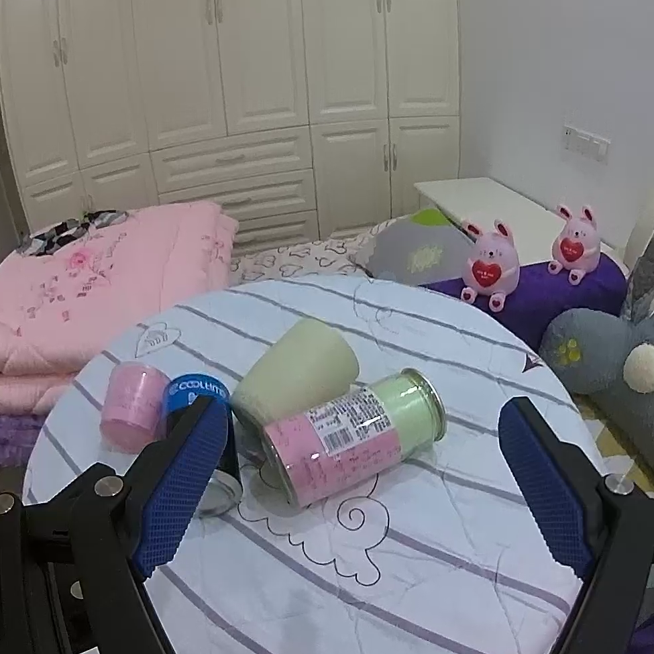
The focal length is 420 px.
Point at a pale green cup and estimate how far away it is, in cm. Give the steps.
Pixel: (298, 375)
Edge pixels: (252, 423), (343, 336)
Size in pixels = √((343 − 252)² + (423 − 336)²) = 126 px
True size ≈ 10.4 cm
Depth = focal length × true size ÷ size in pixels = 420 × 10.4 ÷ 126 = 34.7 cm
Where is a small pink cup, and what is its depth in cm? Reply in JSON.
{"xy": [134, 405], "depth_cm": 30.3}
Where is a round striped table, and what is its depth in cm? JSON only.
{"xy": [369, 573], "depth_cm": 22.6}
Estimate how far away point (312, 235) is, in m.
2.042
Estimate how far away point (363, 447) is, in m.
0.265
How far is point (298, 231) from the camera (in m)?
2.007
